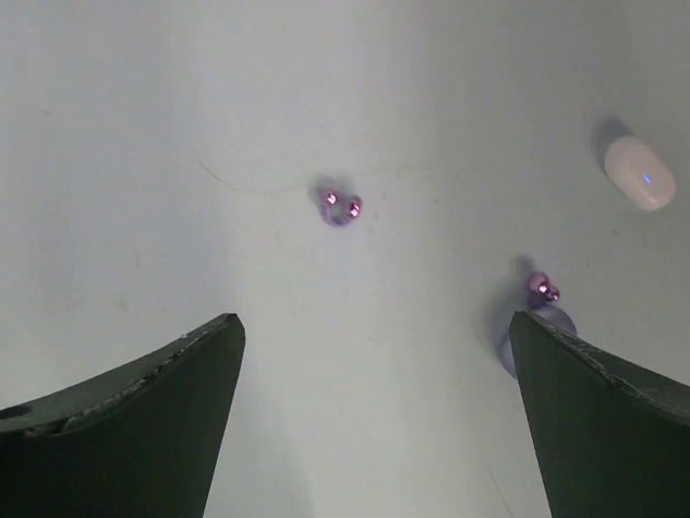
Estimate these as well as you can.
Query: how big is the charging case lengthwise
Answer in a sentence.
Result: End to end, the charging case spans about 0.067 m.
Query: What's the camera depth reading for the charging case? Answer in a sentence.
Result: The depth of the charging case is 0.369 m.
